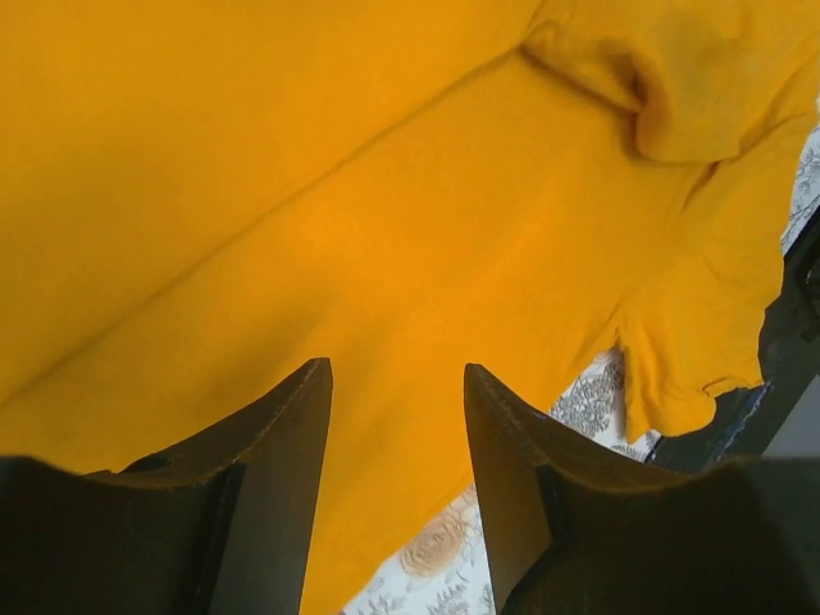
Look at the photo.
| fingertips → the cloth at (221, 221) | 8.3 cm |
